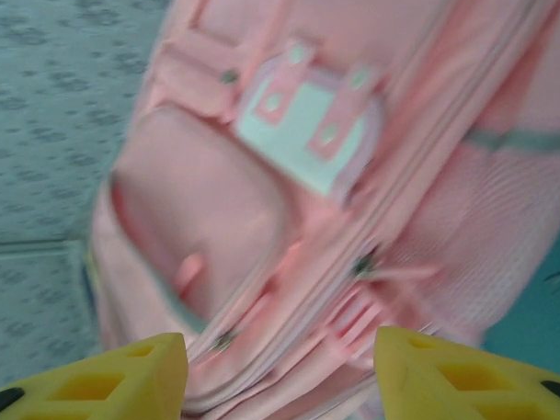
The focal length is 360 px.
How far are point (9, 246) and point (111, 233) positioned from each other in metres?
0.587

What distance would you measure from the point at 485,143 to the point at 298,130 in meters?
0.102

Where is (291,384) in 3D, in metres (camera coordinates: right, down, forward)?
(0.007, 0.096, 0.195)

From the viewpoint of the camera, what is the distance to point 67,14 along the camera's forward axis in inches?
16.12

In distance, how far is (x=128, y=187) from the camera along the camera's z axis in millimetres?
347

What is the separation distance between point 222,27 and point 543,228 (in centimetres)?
25.6

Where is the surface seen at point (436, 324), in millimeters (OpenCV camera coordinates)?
(68, 50, 156)

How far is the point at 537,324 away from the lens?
0.665ft

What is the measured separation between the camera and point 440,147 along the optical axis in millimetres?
171

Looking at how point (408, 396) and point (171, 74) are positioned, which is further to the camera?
point (171, 74)

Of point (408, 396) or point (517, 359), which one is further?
point (517, 359)

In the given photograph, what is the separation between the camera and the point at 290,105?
0.232 m

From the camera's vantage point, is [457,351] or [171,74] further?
[171,74]

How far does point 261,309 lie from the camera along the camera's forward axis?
20.4 cm

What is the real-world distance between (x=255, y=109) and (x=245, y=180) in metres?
0.055

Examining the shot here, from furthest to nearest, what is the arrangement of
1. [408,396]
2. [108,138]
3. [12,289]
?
[12,289] → [108,138] → [408,396]

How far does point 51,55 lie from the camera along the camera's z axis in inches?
17.55

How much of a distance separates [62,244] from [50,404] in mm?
916

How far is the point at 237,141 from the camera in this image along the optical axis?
255mm

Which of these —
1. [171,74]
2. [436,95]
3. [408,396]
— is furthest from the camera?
[171,74]

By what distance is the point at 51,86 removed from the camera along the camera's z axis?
48.4 cm

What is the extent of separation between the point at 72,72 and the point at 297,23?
383 mm

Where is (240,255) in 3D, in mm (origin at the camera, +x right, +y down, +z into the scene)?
(-23, 27, 212)
